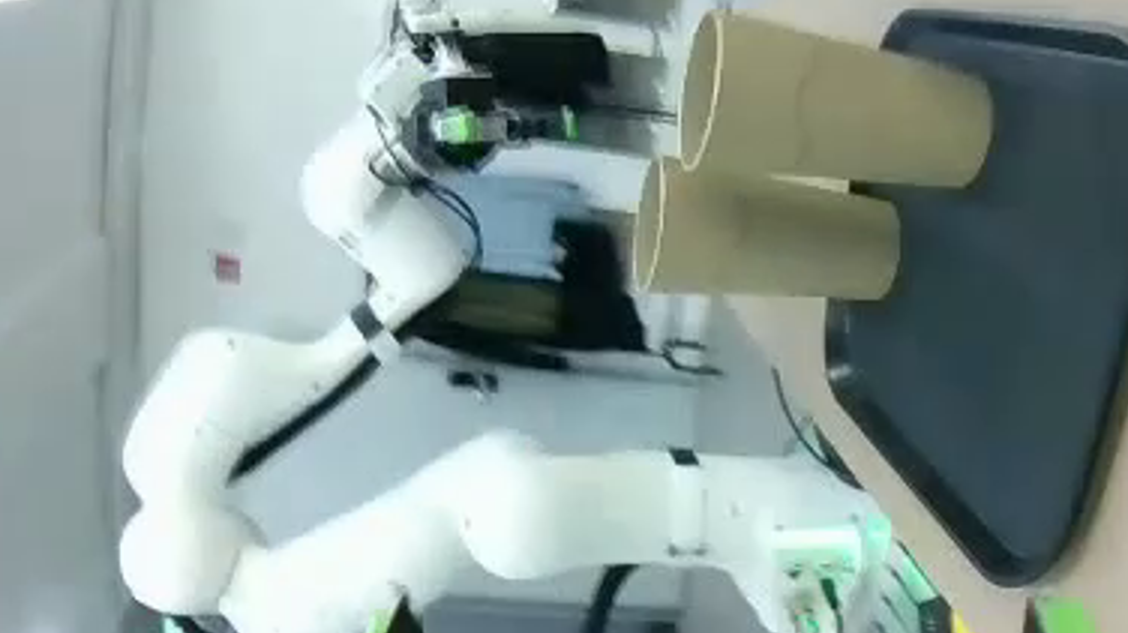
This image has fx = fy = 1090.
In this wrist-camera shot, is the cup to the right or the left of the black tray at (982, 373)?
Answer:
left
Is the cup narrow enough for gripper fingers that max out at 0.092 m?
Answer:
Yes
If someone slid the cup over to the black tray at (982, 373), would it travel up or down in the frame?
Answer:
down
